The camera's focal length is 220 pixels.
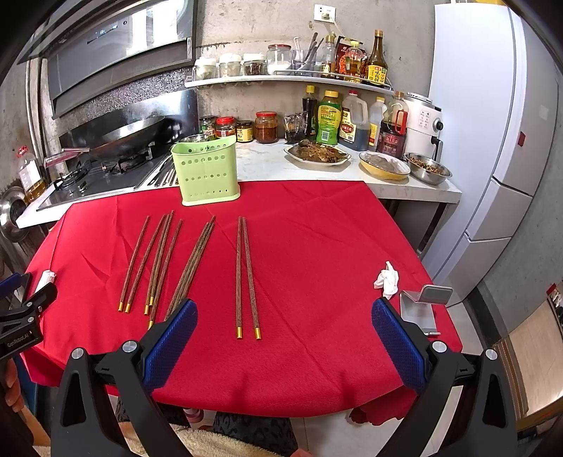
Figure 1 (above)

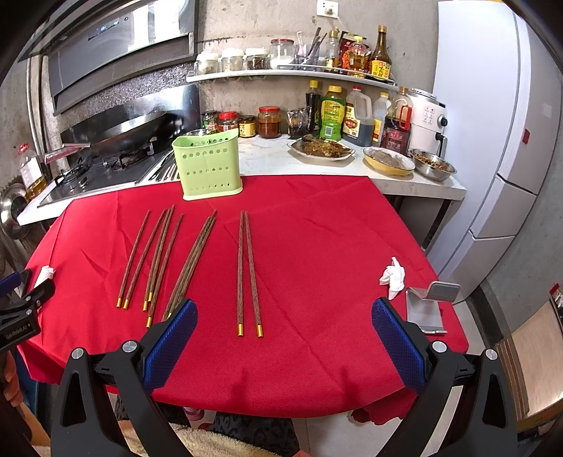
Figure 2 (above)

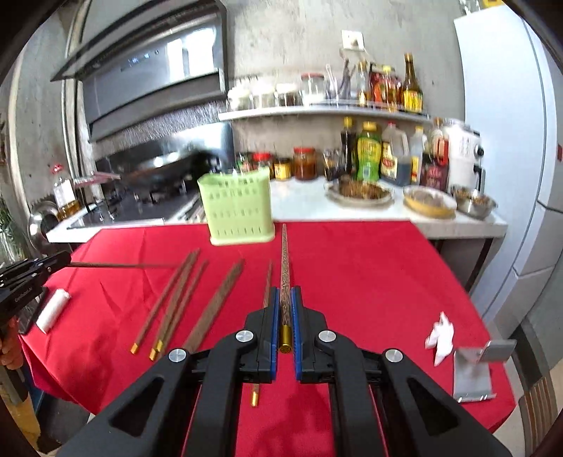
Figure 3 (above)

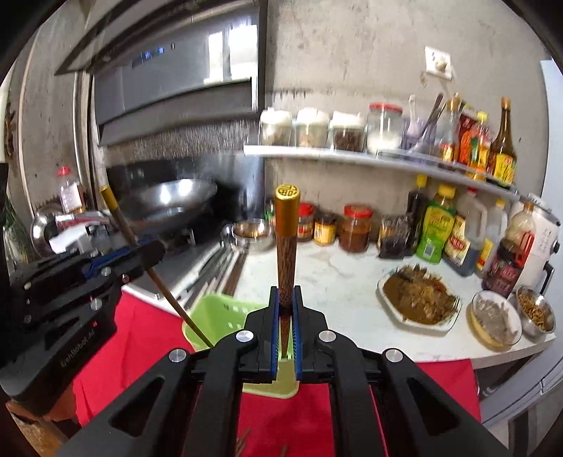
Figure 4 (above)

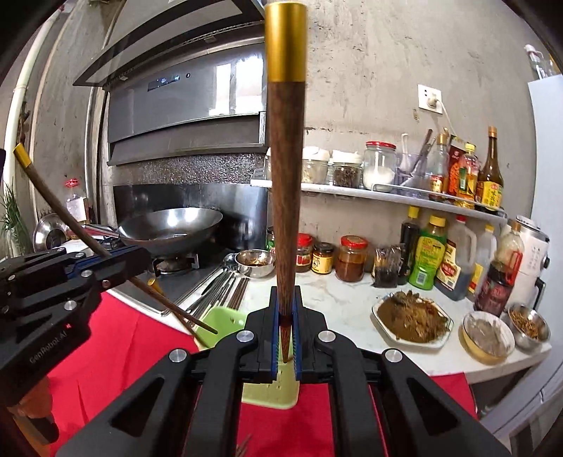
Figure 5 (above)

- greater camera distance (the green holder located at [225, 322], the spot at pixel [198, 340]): green holder located at [225, 322]
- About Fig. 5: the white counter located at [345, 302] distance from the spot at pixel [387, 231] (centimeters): 27.6
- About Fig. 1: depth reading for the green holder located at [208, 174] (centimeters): 43.4
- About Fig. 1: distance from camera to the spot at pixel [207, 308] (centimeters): 28.3
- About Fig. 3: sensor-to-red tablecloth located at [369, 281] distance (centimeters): 32.6
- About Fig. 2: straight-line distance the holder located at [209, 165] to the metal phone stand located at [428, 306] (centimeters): 48.2
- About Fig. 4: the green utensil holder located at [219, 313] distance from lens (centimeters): 29.1
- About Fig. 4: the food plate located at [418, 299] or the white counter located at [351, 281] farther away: white counter
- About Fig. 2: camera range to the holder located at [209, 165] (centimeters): 41.8
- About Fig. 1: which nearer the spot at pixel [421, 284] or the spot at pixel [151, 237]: spot at pixel [421, 284]
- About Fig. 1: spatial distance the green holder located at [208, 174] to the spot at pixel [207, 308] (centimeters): 28.8
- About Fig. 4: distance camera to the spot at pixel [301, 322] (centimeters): 8.4
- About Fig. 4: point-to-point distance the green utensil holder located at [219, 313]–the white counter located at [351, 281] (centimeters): 34.4
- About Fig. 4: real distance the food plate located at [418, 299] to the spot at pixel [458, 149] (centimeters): 40.2
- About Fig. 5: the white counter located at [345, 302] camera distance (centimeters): 55.2
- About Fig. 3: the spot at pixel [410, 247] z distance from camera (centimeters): 39.4
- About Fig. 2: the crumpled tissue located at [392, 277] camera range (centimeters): 28.6
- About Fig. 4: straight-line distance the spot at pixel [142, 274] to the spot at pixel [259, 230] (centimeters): 53.0
